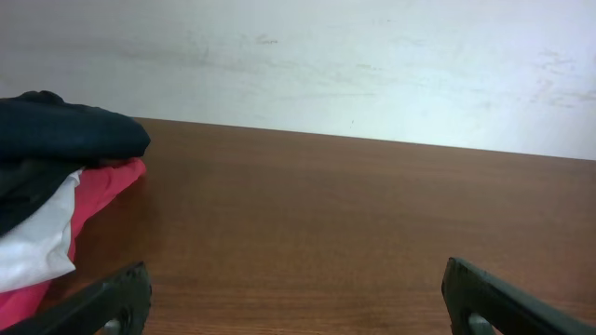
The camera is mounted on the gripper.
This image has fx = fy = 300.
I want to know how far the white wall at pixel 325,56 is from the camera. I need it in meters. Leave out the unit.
0.571
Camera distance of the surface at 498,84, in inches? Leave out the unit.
23.9
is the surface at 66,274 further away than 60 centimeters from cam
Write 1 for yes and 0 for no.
0
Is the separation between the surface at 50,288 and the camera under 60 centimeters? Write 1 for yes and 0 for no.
1
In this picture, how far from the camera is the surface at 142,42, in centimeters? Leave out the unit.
54.4
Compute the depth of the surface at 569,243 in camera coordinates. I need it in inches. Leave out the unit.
16.1
